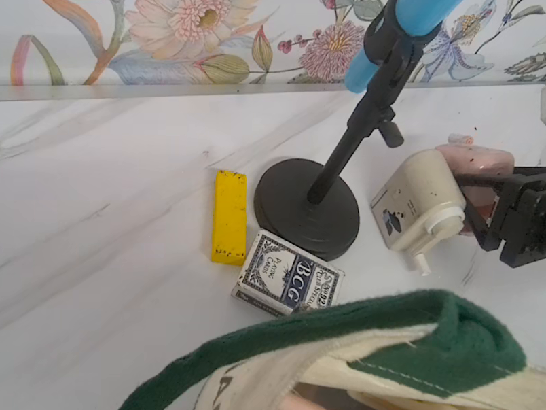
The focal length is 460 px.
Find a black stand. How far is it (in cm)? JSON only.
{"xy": [304, 201], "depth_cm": 45.2}
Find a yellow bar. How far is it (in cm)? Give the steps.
Pixel: (232, 184)
Opposite edges: (228, 264), (232, 172)
Span in pixels = √((232 − 228)² + (264 − 172)²) = 92 px
Physical span ≈ 9.0 cm
Depth = focal length × physical span ÷ span in pixels = 460 × 9.0 ÷ 92 = 45.0 cm
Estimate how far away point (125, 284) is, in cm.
37.9
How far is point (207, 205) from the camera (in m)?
0.44
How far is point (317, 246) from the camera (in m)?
0.43
